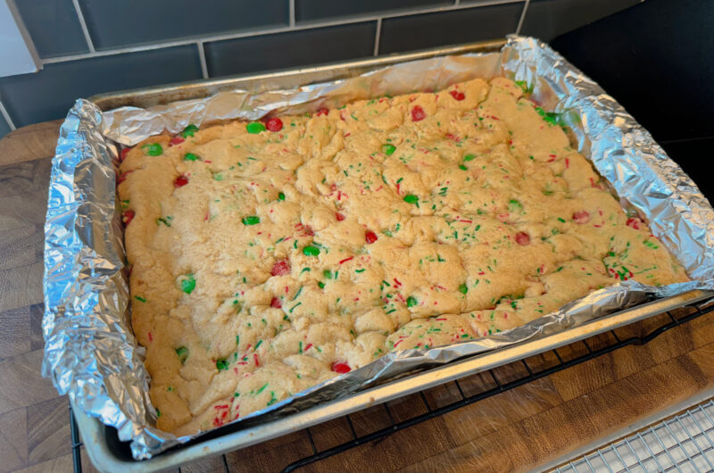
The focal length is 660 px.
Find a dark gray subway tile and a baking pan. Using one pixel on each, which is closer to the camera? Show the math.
Dark gray subway tile: pixel (289, 48), depth: about 59.5 cm
Baking pan: pixel (368, 397), depth: about 37.9 cm
Compare the depths: 37.9 < 59.5
Closer: baking pan
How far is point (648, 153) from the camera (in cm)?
51.0
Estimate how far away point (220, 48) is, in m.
0.571
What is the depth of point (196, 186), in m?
0.500
